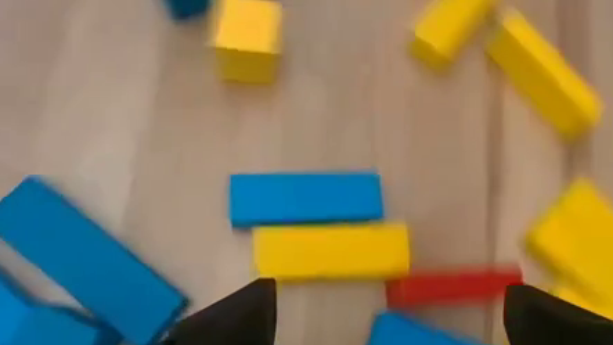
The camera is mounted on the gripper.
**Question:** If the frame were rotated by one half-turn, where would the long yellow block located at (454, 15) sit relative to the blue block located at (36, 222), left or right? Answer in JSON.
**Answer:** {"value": "left"}

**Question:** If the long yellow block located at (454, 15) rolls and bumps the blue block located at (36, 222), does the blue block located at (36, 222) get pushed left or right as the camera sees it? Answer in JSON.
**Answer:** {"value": "left"}

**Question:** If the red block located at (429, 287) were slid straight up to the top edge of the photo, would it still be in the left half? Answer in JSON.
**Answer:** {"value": "no"}

